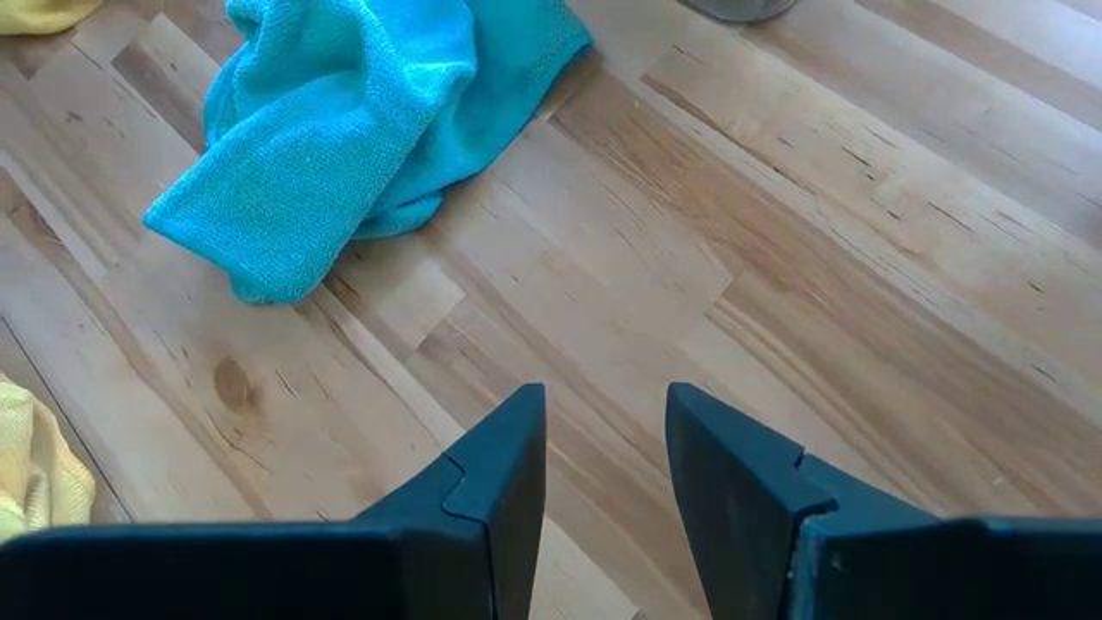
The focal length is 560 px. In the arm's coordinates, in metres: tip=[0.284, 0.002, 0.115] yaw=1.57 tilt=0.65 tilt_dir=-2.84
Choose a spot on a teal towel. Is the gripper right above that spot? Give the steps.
Teal towel: at (376, 93)
Spot straight below the gripper: (657, 434)
Offset right in the picture ~ -0.106 m
Offset up in the picture ~ 0.139 m
Picture right, in the arm's axes = (cos(yaw), sin(yaw)) = (cos(1.57), sin(1.57)) = (0.001, 1.000)
Picture up, in the arm's axes = (-sin(yaw), cos(yaw)) = (-1.000, 0.001)
Move = offset right * picture right + offset up * picture up = -0.106 * (0.001, 1.000) + 0.139 * (-1.000, 0.001) = (-0.139, -0.106) m
Goal = tip + move = (0.284, 0.002) + (-0.139, -0.106) = (0.145, -0.104) m
Distance to move = sqrt((-0.139)**2 + (-0.106)**2) = 0.175 m
Lined up (within 0.02 m)? 0.175 >= 0.02, so no
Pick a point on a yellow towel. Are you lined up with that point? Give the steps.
Yellow towel: at (47, 484)
Spot straight below the gripper: (657, 434)
Offset right in the picture ~ -0.280 m
Offset up in the picture ~ -0.021 m
Picture right, in the arm's axes = (cos(yaw), sin(yaw)) = (cos(1.57), sin(1.57)) = (0.001, 1.000)
Picture up, in the arm's axes = (-sin(yaw), cos(yaw)) = (-1.000, 0.001)
Move = offset right * picture right + offset up * picture up = -0.280 * (0.001, 1.000) + (-0.021) * (-1.000, 0.001) = (0.021, -0.280) m
Goal = tip + move = (0.284, 0.002) + (0.021, -0.280) = (0.305, -0.278) m
Distance to move = sqrt(0.021**2 + (-0.280)**2) = 0.281 m
Lined up (within 0.02 m)? 0.281 >= 0.02, so no
